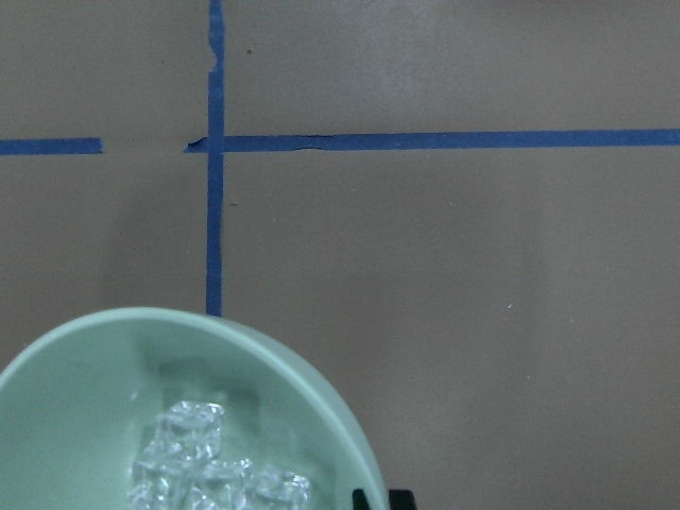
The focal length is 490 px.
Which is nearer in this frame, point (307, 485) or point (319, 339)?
point (307, 485)

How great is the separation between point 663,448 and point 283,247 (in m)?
0.26

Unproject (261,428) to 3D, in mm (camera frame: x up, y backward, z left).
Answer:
(-72, -200, 32)

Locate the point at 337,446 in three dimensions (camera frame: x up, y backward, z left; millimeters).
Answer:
(-76, -194, 2)

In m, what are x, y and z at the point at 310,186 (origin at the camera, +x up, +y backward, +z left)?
(0.041, -0.302, 0.019)

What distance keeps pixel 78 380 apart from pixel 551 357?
0.25 m

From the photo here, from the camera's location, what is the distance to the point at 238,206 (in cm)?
30.3

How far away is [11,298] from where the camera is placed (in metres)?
0.31

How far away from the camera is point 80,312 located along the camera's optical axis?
30.6 centimetres

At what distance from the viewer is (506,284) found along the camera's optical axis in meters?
0.30

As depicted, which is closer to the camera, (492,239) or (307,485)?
(307,485)

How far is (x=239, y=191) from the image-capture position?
303 millimetres

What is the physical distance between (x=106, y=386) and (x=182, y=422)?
33 mm

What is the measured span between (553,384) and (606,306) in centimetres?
5.7

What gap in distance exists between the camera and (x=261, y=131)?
30.3 cm

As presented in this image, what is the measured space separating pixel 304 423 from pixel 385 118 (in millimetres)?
187

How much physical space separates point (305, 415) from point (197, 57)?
0.23 metres

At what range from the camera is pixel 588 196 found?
29.6 cm

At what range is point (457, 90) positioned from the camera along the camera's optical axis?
0.983ft

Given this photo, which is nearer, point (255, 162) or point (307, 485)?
point (307, 485)

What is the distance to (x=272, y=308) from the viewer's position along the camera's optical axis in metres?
0.30
